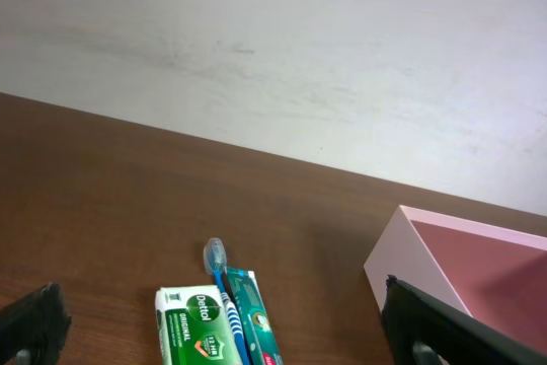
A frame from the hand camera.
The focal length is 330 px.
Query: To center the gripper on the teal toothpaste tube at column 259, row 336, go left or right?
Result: Right.
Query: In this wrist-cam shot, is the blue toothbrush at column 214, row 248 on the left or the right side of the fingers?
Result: Left.
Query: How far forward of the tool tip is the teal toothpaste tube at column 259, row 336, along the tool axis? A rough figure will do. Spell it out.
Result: Eleven centimetres.
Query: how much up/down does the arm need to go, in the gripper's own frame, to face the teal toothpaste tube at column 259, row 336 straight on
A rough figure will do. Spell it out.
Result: Sixteen centimetres down.
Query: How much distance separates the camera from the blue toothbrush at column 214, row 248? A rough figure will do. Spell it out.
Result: Thirty-four centimetres.
